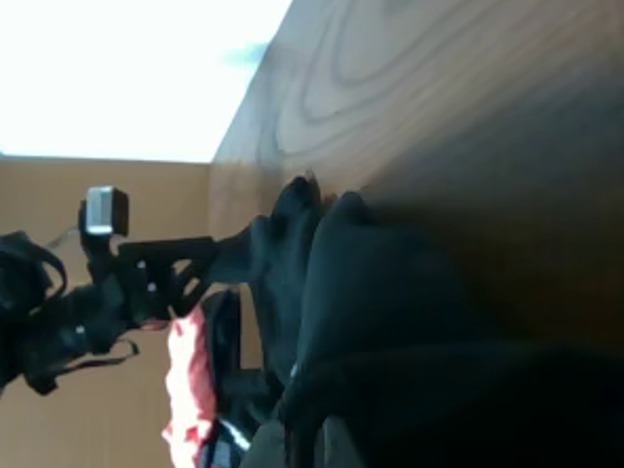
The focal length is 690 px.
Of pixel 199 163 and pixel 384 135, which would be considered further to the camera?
pixel 199 163

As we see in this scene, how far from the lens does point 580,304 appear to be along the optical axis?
0.644 ft

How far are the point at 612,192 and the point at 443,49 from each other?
0.408ft

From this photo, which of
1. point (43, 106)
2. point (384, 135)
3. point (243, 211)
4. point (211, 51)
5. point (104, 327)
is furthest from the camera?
point (43, 106)

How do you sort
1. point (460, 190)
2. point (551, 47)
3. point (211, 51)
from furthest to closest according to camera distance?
point (211, 51)
point (460, 190)
point (551, 47)

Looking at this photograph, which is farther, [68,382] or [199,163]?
[199,163]

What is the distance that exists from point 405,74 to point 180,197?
3.244 ft

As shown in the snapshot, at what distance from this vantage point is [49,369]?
0.588 m

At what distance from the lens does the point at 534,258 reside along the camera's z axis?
0.219m

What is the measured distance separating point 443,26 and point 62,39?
55.0cm

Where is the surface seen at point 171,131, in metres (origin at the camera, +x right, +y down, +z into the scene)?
(-0.222, -0.162, 1.081)

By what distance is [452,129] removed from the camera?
278 millimetres

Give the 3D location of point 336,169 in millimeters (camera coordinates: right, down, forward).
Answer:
(16, -41, 439)

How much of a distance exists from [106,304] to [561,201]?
1.445ft

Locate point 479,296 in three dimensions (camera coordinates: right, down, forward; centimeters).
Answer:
(6.2, 2.3, 25.3)

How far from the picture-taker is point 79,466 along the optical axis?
116.3cm

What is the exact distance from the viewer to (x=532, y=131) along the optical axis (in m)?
0.221

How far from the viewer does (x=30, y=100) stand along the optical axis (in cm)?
93.9

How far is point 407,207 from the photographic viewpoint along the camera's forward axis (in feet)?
1.059

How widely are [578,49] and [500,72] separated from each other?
44mm

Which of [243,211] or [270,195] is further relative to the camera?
[243,211]

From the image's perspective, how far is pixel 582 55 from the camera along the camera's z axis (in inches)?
7.71

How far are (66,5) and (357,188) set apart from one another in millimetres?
395
